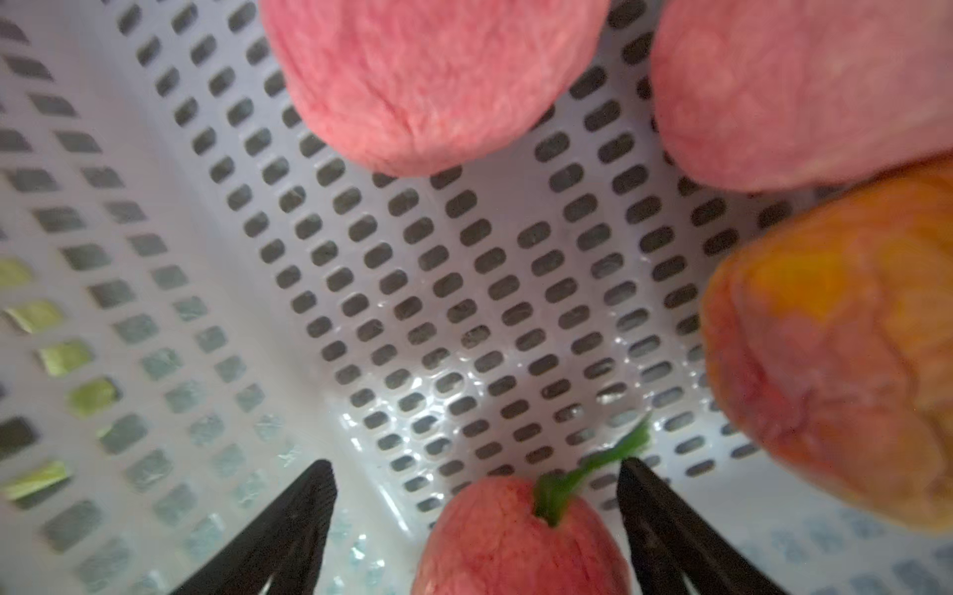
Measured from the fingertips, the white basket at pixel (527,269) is 61 millimetres away.
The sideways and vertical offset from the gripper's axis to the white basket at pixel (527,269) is 17 millimetres right and 46 millimetres up.
